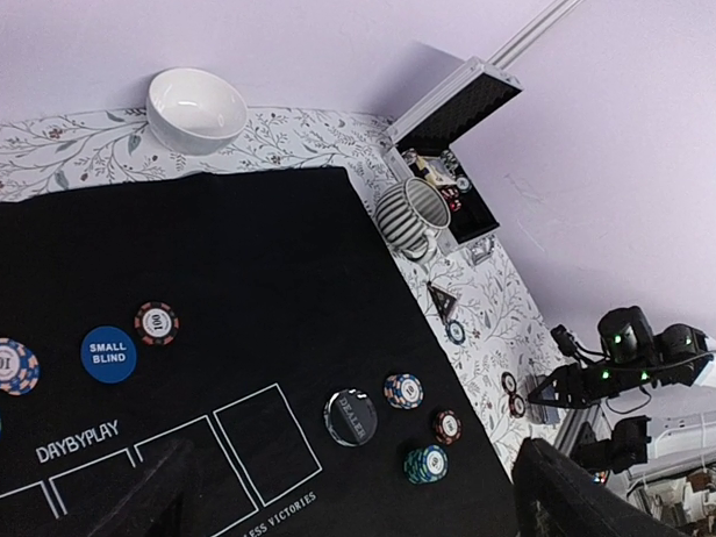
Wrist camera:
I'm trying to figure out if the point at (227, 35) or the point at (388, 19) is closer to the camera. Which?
The point at (227, 35).

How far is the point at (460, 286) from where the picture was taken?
24.9 in.

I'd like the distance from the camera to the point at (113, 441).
9.8 in.

